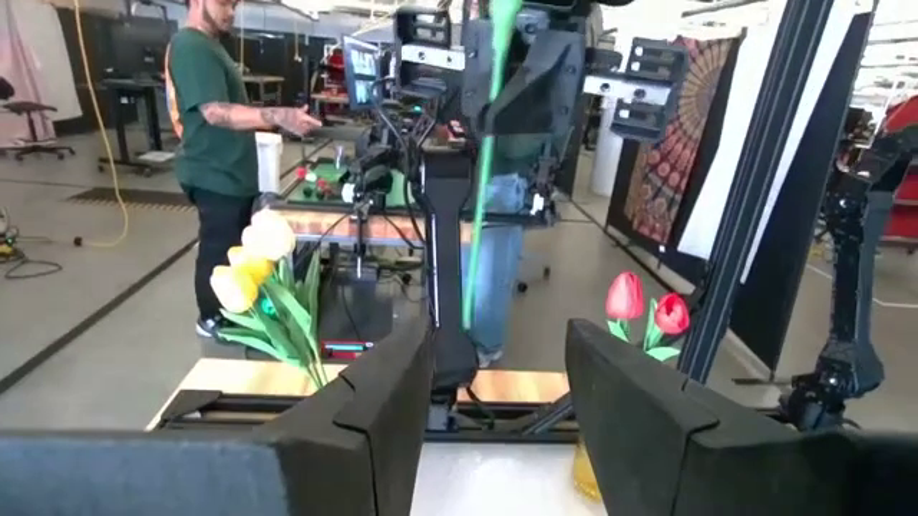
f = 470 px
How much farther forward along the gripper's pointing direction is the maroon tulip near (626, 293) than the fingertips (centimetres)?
35.7cm
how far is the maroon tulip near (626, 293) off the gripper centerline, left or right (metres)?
Right by 0.163m
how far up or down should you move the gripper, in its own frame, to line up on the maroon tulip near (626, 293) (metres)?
Down by 0.144m
